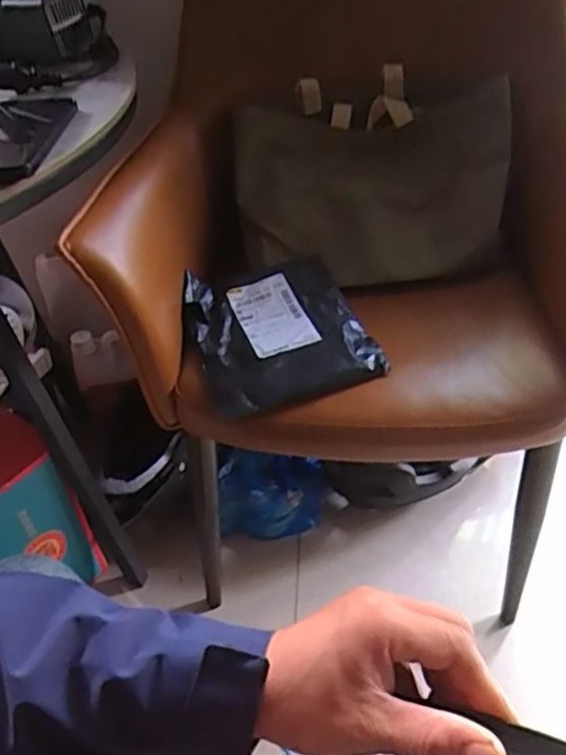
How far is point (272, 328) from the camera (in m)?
0.742
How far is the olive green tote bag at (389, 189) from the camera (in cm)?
84.4
